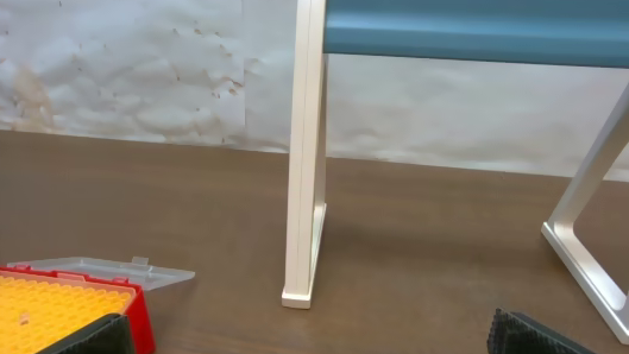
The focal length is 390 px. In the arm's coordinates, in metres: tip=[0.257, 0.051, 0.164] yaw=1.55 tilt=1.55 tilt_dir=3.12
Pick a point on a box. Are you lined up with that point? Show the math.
Box: at (36, 315)
Spot straight below the gripper: below the picture
Offset right in the picture: about -0.184 m
Offset up in the picture: about 0.113 m
Picture right, in the arm's axes = (cos(yaw), sin(yaw)) = (cos(1.55), sin(1.55)) = (0.021, 1.000)
Picture up, in the arm's axes = (-sin(yaw), cos(yaw)) = (-1.000, 0.021)
Move = offset right * picture right + offset up * picture up = -0.184 * (0.021, 1.000) + 0.113 * (-1.000, 0.021) = (-0.117, -0.182) m
Goal = tip + move = (0.257, 0.051) + (-0.117, -0.182) = (0.140, -0.131) m
Length of the move = sqrt((-0.117)^2 + (-0.182)^2) = 0.216 m
Lined up (within 0.02 m)? 0.216 >= 0.02, so no
